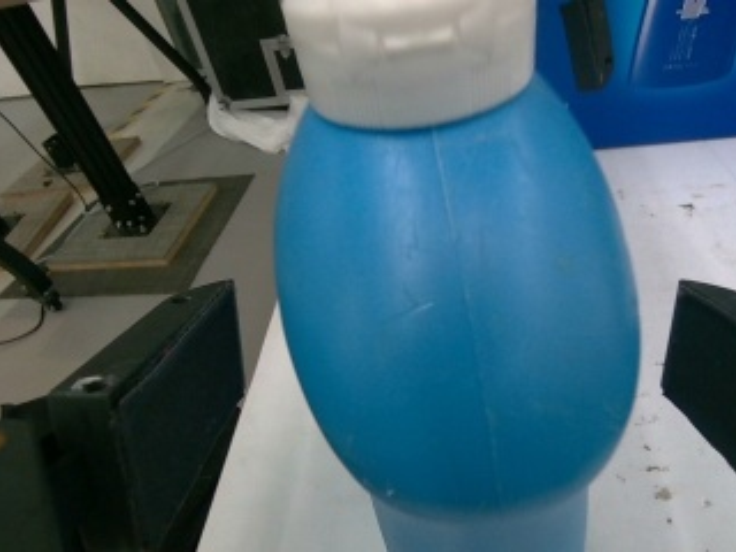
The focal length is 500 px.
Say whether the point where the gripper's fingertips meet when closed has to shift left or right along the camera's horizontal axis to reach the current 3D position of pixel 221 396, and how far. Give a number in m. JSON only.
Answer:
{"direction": "left", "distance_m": 0.044}

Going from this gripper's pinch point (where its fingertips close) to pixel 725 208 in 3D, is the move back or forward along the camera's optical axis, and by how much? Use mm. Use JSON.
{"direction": "forward", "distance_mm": 180}

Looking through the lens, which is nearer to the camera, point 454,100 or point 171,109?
point 454,100

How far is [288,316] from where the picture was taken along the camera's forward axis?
7.2 cm

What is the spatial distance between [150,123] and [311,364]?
8.449 ft

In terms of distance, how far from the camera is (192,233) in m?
1.591

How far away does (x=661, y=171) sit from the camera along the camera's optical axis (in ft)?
1.088

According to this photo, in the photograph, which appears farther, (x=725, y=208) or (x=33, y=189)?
(x=33, y=189)

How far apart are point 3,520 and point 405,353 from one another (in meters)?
0.043

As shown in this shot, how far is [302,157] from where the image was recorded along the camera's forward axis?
0.237 ft

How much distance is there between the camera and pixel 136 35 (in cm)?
266.4

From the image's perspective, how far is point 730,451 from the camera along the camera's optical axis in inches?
3.06

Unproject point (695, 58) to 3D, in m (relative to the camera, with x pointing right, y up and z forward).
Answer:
(0.217, 0.145, 0.313)

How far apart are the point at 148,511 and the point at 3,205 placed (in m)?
2.295

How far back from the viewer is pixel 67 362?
1.274 meters

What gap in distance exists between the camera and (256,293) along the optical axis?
1.319 m

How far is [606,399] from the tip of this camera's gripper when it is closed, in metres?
0.053

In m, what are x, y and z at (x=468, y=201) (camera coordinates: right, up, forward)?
(0.012, 0.009, 0.059)

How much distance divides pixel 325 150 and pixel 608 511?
183 millimetres

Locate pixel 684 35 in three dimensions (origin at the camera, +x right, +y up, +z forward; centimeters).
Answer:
(20.4, 15.5, 30.4)

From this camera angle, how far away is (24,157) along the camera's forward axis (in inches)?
90.19

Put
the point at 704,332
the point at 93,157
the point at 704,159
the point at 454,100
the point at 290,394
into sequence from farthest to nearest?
the point at 93,157 → the point at 704,159 → the point at 290,394 → the point at 704,332 → the point at 454,100

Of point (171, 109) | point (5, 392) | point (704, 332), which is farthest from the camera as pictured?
point (171, 109)

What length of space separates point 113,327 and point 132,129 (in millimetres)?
1316

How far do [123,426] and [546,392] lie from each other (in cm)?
5.2

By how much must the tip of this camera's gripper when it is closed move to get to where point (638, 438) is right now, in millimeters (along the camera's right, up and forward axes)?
(95, -61, 88)

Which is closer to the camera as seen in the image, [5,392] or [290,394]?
[290,394]
